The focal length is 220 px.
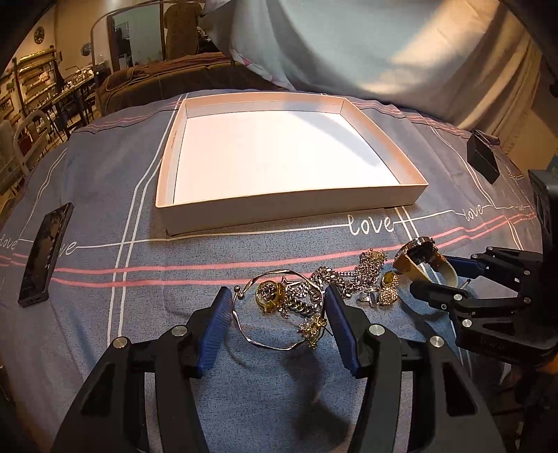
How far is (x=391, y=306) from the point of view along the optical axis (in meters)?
0.161

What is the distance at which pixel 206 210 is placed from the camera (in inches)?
6.55

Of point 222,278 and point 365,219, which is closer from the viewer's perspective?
point 222,278

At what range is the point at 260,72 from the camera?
0.436 meters

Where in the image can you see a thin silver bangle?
[264,313]

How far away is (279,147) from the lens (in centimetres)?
26.7

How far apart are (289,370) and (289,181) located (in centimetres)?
18.7

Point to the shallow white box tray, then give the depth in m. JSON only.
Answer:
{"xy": [289, 206], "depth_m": 0.188}

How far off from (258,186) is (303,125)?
0.167 metres

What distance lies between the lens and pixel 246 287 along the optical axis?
163 millimetres

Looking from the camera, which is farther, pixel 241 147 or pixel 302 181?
pixel 241 147

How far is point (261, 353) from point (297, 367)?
26 millimetres

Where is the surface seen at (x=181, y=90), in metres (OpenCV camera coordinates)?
(-0.486, -0.719, 0.803)

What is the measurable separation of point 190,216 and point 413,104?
62.9cm

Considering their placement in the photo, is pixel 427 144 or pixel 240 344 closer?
pixel 240 344

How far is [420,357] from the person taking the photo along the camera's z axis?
60mm

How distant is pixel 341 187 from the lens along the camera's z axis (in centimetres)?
18.3

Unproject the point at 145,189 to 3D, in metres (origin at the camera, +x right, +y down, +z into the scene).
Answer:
(-0.157, -0.054, 0.212)

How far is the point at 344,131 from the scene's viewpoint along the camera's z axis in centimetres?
32.3

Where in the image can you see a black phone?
[45, 251]
